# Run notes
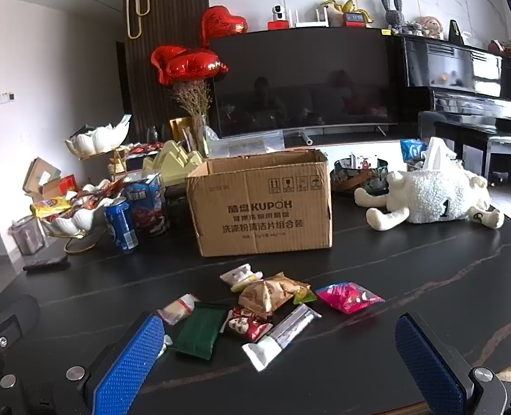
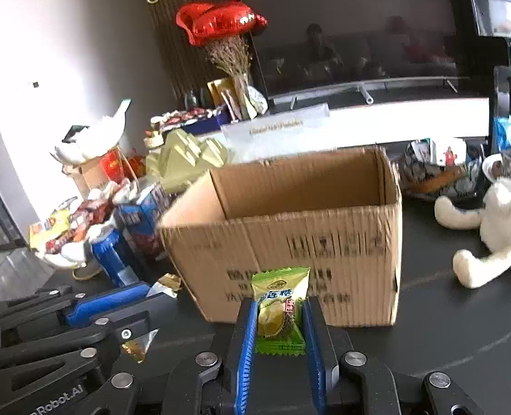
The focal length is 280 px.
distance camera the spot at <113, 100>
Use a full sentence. The camera is separated from the spot at <113, 100> by 2628 millimeters.
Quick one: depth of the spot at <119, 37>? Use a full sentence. The spot at <119, 37> lies at roughly 2642 millimeters from the camera.
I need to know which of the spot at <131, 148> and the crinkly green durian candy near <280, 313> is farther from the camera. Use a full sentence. Of the spot at <131, 148> and the crinkly green durian candy near <280, 313>, the one with the larger depth is the spot at <131, 148>.
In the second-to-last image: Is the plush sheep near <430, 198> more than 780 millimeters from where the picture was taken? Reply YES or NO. NO
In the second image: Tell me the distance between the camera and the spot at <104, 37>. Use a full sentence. Relative to the camera, the spot at <104, 37> sits at a depth of 2411 millimeters.
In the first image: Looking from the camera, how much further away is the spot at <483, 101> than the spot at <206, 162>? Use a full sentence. The camera's distance to the spot at <483, 101> is greater than its distance to the spot at <206, 162> by 678 millimeters.
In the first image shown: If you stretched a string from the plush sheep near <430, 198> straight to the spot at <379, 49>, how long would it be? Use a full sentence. Measured point to point, the plush sheep near <430, 198> and the spot at <379, 49> are 1609 millimeters apart.
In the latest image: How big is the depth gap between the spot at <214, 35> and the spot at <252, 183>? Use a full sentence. From the camera, the spot at <214, 35> is more distant than the spot at <252, 183> by 863 millimeters.
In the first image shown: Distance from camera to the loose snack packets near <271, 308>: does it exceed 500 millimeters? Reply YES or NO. NO
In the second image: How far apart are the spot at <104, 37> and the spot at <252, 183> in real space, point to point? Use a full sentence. A string stretched from the spot at <104, 37> to the spot at <252, 183> would measure 3274 millimeters.
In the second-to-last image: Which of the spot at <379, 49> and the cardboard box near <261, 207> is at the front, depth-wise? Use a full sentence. Between the cardboard box near <261, 207> and the spot at <379, 49>, the nearer to the camera turns out to be the cardboard box near <261, 207>.
